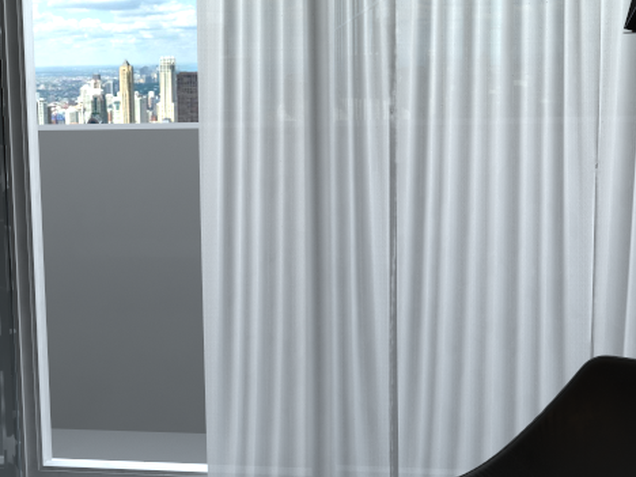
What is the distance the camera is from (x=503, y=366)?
12.8 feet

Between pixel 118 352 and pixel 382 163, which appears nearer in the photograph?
pixel 382 163

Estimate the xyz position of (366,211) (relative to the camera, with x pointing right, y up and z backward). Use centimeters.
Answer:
(15, 9, -384)

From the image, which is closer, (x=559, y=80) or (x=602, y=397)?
(x=602, y=397)

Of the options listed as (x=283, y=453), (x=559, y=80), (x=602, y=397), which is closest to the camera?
(x=602, y=397)

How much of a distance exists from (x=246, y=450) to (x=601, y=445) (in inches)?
47.0

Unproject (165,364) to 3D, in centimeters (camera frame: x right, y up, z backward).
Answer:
(-52, -43, -410)

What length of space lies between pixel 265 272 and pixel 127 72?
2.65 ft

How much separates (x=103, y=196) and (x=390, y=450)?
127 cm

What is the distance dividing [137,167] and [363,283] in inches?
33.3

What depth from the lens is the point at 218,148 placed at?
12.7ft

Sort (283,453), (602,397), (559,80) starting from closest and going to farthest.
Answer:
(602,397) < (559,80) < (283,453)

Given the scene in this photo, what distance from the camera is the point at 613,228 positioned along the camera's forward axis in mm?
3832

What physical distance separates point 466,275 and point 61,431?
1.51 meters

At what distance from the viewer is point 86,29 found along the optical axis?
3920 mm

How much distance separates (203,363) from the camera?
13.4ft

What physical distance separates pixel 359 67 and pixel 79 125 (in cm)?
97

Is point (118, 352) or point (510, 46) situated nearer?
point (510, 46)

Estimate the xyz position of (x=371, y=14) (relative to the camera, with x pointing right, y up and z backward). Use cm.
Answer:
(16, 69, -372)

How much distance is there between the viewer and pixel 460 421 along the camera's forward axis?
12.9ft

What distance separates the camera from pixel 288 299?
3.89 m

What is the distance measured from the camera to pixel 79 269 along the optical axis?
4058 millimetres

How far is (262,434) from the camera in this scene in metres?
3.96
